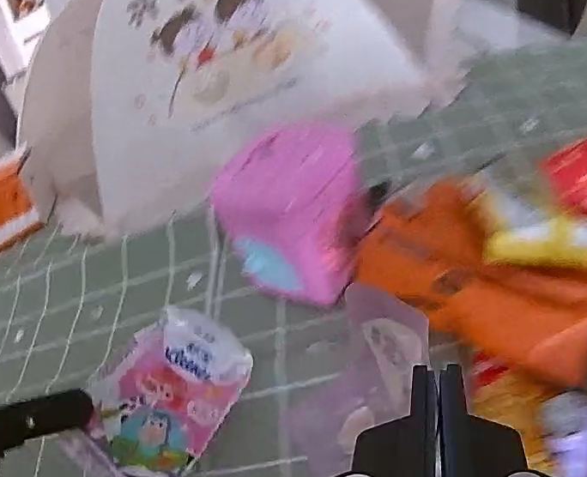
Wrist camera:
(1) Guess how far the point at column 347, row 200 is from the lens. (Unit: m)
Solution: 0.322 metres
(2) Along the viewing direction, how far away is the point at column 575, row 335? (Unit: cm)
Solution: 20.3 centimetres
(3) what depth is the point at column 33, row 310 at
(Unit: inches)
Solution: 18.7 inches
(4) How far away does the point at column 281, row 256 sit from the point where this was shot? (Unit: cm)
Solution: 32.6 centimetres
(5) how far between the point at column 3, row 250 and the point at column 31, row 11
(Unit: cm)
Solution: 385.8 centimetres
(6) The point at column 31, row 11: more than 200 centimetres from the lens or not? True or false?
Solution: True
